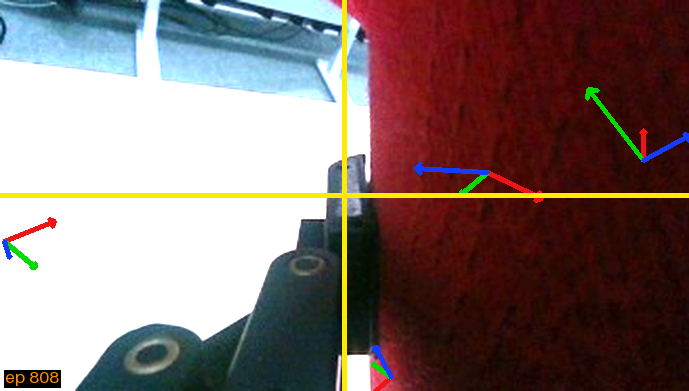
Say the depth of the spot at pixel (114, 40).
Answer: Close to 151.0 cm.
